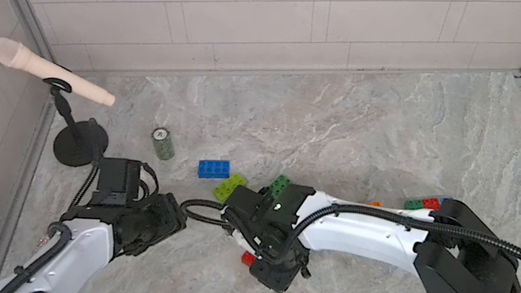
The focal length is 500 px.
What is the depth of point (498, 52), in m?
1.203
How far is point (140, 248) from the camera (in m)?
0.809
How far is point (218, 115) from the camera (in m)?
1.126
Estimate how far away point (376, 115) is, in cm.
113.8
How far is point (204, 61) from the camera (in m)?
1.225
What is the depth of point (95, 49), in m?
1.196
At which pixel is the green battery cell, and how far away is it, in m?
(161, 138), 1.012 m
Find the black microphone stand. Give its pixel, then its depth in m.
(80, 144), 1.059 m
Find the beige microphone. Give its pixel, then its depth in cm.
(8, 50), 84.4 cm
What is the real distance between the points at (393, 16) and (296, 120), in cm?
31.9
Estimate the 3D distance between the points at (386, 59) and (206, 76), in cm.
43.7
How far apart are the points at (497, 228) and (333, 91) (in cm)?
45.3
